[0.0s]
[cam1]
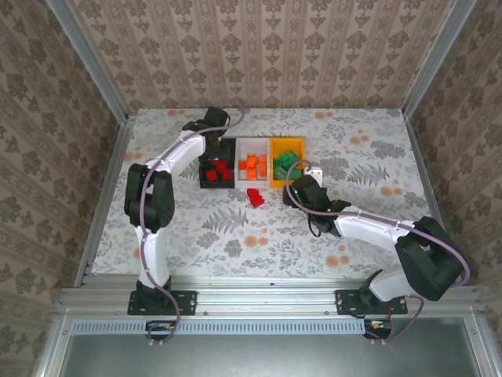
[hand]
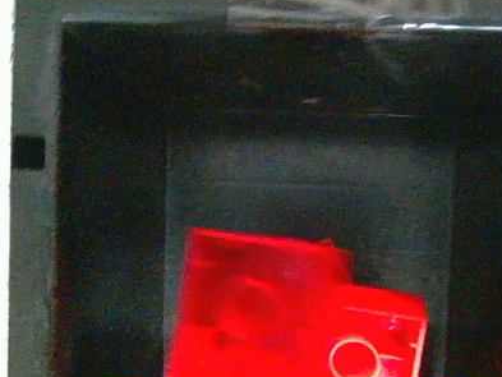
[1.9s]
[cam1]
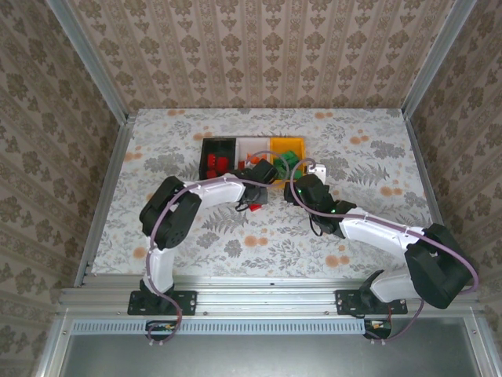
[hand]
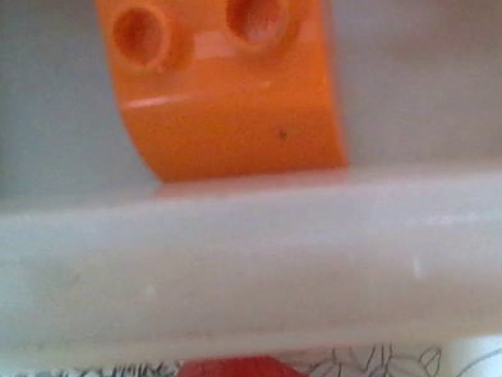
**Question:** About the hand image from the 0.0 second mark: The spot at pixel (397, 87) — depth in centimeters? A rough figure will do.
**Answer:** 13

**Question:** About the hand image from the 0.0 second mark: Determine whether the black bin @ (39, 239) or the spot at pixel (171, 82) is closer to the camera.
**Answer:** black bin @ (39, 239)

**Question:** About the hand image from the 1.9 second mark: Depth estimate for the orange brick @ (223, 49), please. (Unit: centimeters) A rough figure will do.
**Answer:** 7

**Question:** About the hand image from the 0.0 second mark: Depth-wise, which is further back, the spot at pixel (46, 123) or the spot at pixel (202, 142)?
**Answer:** spot at pixel (202, 142)

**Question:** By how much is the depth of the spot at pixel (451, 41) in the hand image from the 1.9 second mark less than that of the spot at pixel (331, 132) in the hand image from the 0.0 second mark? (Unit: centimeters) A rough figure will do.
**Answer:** 8

